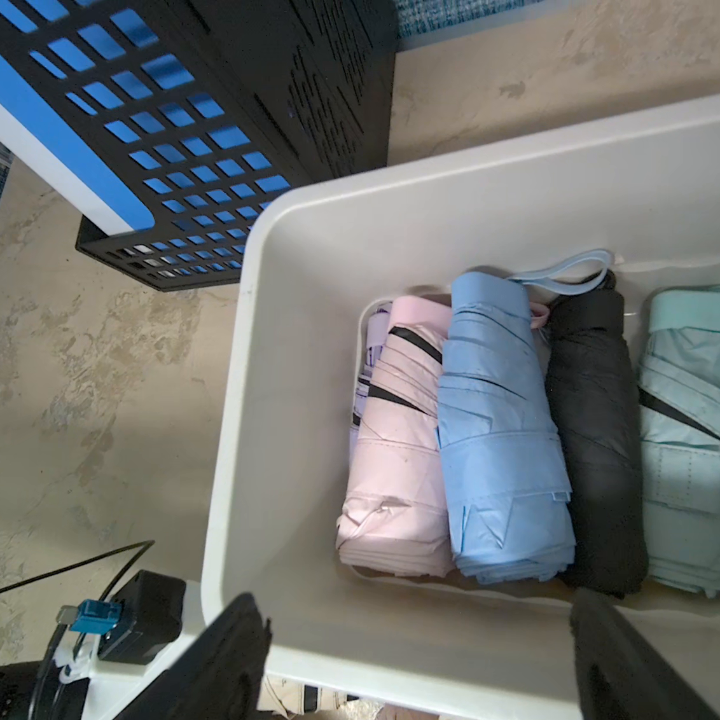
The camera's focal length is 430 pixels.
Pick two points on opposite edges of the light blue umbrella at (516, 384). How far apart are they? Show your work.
Actual size ≈ 17.0 cm
Edges: (492, 582), (530, 273)
Apparent size = √((530 - 492)² + (582 - 273)²) = 311 px
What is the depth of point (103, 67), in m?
0.211
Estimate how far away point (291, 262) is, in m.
0.241
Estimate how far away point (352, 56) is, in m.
0.335
